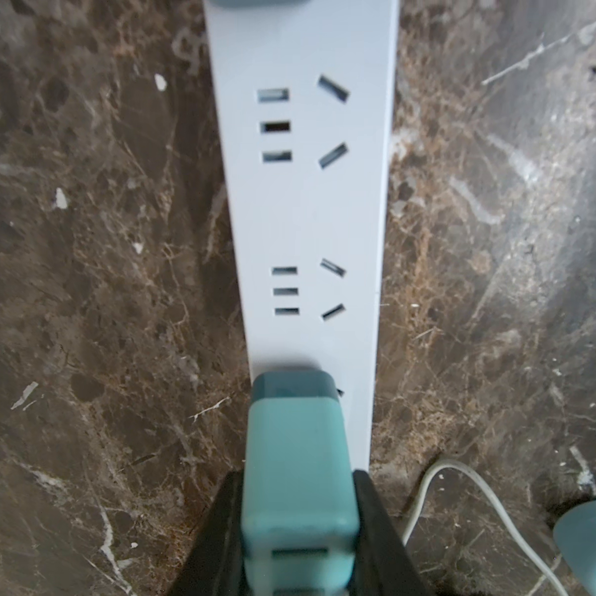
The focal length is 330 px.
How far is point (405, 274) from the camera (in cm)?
12.9
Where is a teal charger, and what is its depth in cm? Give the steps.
Pixel: (298, 505)
Edges: (244, 483), (352, 481)
Size in pixels = sqrt((352 - 244)^2 + (483 - 481)^2) = 108 px
True size: about 2.4 cm
Distance = focal length * true size / size in pixels = 330 * 2.4 / 108 = 7.3 cm
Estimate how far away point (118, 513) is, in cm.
20.4
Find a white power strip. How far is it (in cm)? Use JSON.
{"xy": [305, 56], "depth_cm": 7.6}
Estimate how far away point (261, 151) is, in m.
0.09
